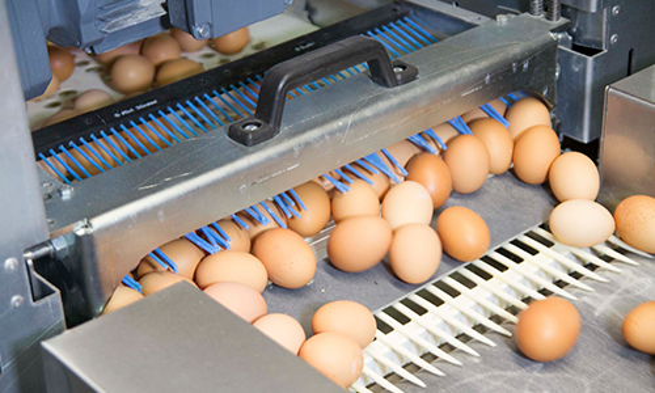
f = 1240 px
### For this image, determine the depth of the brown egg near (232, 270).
97.2 cm

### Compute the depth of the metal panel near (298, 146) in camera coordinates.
96.0 cm

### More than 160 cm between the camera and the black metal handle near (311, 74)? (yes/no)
no

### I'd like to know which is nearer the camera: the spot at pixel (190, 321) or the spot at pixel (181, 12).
the spot at pixel (190, 321)

